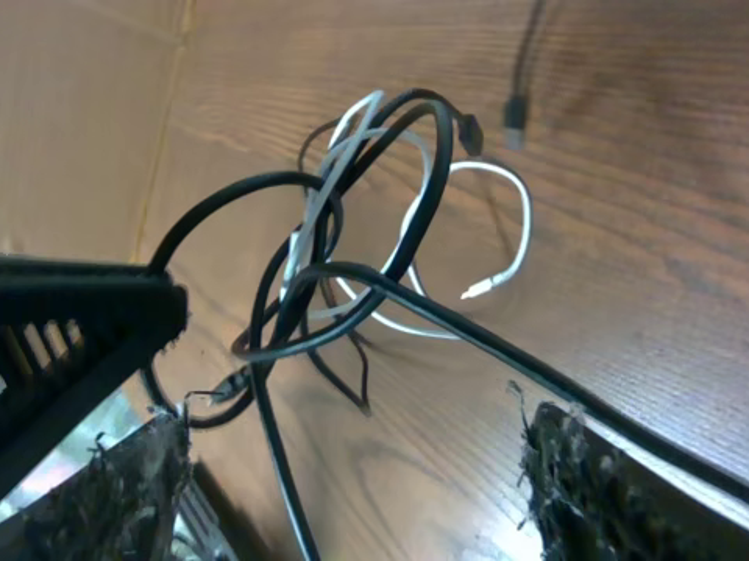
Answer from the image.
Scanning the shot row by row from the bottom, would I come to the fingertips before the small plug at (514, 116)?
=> Yes.
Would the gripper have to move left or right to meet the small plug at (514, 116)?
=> Right.
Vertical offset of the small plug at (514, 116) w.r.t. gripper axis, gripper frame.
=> Up: 2.9 cm.
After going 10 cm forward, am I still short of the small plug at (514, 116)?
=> Yes.
